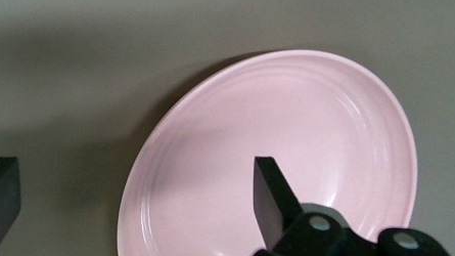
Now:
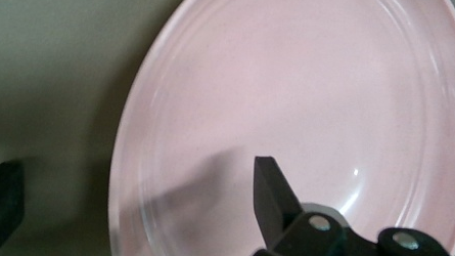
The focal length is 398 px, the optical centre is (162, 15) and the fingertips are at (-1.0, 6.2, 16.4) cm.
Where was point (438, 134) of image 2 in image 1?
[385, 174]
